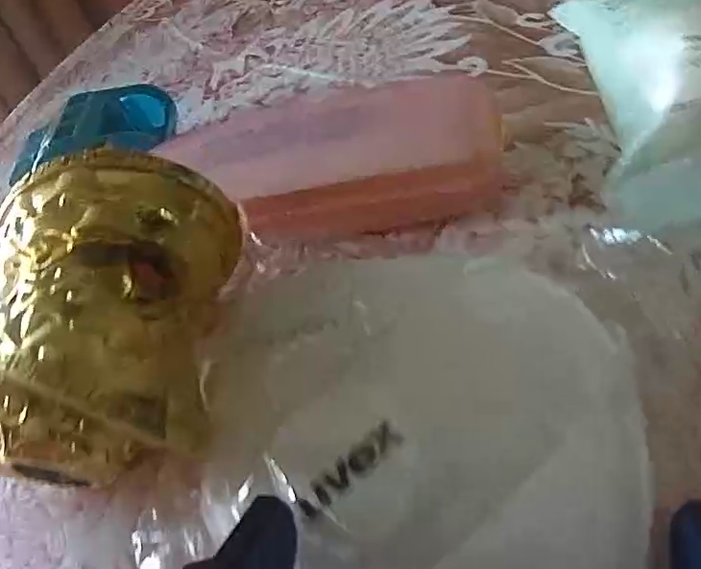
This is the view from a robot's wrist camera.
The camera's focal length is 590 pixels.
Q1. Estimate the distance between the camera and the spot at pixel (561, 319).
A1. 125 mm.

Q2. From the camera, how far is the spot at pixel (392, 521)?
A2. 113 mm.

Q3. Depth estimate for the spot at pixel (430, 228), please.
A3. 185 mm.

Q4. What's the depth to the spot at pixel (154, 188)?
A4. 152 mm.

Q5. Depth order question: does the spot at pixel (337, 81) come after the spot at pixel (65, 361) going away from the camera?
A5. Yep.

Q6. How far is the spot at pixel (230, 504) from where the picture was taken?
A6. 139 mm.

